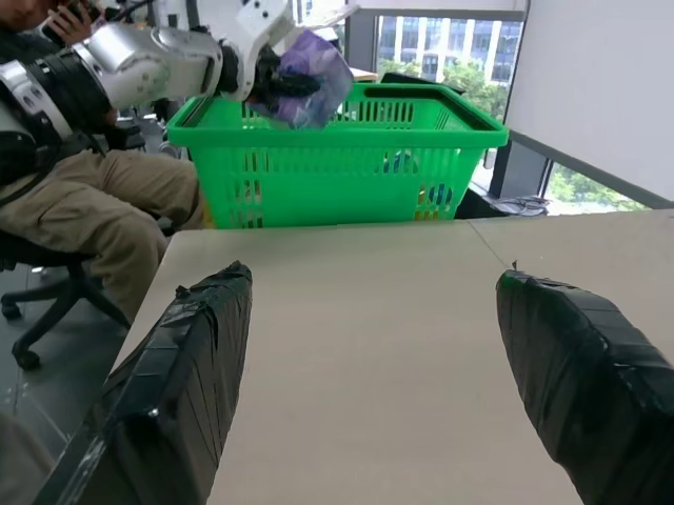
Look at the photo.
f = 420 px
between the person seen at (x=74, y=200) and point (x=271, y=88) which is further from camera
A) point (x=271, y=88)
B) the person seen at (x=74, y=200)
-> B) the person seen at (x=74, y=200)
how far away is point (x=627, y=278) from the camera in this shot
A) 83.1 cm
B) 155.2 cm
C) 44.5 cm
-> C) 44.5 cm
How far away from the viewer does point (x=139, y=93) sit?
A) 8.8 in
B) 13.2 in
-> B) 13.2 in
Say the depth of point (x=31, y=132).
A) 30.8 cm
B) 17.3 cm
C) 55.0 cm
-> A) 30.8 cm
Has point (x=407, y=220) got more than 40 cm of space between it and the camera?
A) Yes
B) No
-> A) Yes
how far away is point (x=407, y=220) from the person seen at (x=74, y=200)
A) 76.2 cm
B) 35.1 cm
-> A) 76.2 cm
